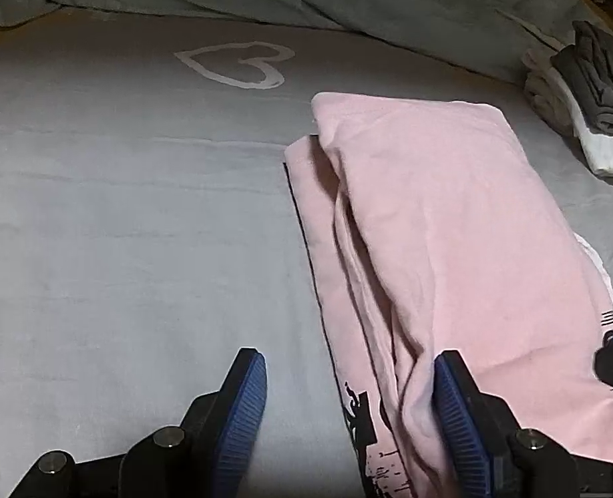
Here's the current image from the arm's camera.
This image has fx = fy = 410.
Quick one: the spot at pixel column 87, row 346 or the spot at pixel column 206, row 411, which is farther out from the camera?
spot at pixel column 87, row 346
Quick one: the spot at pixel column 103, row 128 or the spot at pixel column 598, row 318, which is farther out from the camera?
spot at pixel column 103, row 128
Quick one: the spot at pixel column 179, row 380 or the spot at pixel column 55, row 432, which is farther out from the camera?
spot at pixel column 179, row 380
